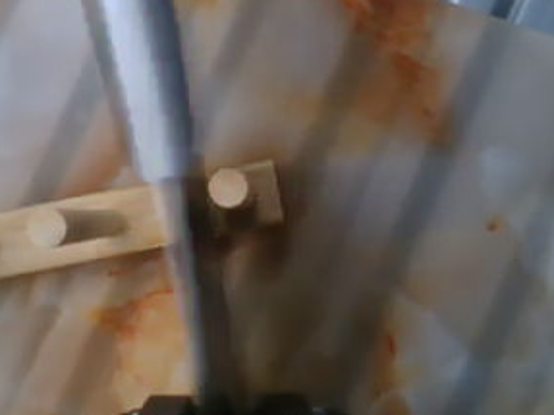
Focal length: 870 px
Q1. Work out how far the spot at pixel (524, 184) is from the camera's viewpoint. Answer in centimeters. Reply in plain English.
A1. The spot at pixel (524, 184) sits about 29.8 cm away.

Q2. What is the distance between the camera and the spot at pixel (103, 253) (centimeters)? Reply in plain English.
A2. Depth: 28.2 cm.

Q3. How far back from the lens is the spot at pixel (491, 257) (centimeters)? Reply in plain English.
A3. I'd estimate 29.8 cm.

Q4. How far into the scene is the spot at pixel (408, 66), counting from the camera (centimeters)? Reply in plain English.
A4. 29.8 cm or so.

